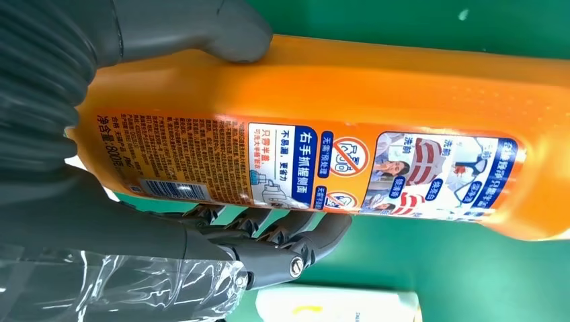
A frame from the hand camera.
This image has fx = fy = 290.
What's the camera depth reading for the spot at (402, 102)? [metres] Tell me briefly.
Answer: The spot at (402, 102) is at a depth of 0.113 m.
